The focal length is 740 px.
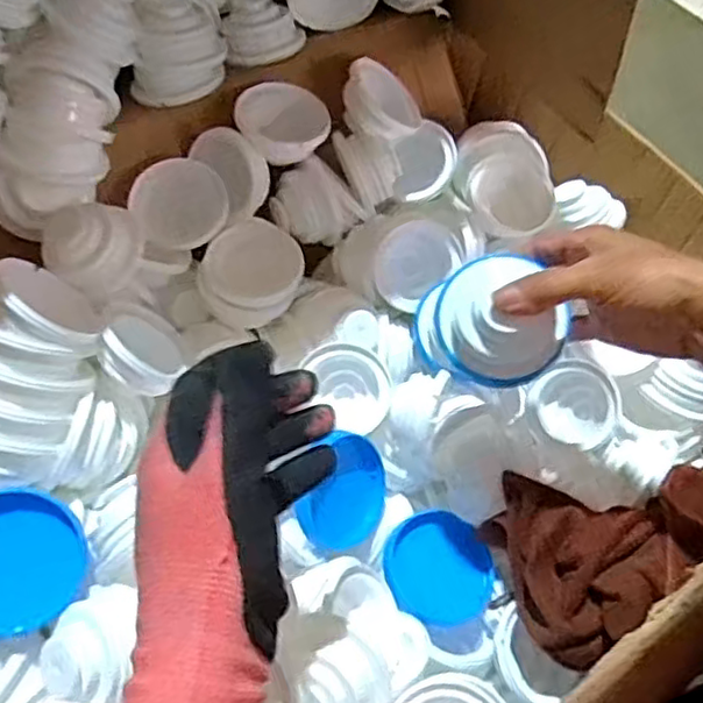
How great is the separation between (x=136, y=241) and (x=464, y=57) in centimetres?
34.2

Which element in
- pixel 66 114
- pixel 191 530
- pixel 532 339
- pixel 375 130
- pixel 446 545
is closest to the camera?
pixel 191 530

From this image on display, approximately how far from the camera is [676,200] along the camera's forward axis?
587 mm

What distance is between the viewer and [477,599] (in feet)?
1.752

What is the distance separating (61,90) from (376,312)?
277mm

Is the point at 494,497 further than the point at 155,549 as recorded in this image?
Yes

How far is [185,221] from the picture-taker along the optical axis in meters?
0.593

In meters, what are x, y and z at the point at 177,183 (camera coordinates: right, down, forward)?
(-0.136, -0.132, 0.582)

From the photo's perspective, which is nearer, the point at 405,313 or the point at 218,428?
the point at 218,428

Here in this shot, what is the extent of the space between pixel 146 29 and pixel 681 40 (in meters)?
1.058

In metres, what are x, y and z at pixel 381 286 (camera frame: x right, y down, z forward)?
(0.024, -0.052, 0.596)

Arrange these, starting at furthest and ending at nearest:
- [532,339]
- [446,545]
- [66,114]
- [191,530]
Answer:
[446,545] > [66,114] > [532,339] > [191,530]

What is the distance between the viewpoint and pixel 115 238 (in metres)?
0.510

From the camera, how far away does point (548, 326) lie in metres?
0.439

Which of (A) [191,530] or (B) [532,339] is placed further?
(B) [532,339]

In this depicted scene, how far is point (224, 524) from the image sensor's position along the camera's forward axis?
25.9 centimetres

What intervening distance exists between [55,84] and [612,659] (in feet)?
1.600

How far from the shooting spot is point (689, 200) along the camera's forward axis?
57.8cm

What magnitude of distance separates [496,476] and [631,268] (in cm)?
17.9

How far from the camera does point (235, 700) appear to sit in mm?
254

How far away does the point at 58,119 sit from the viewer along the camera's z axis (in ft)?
1.615

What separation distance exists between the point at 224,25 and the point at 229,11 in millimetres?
15

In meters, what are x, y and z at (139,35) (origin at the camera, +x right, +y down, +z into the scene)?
(-0.158, -0.235, 0.554)
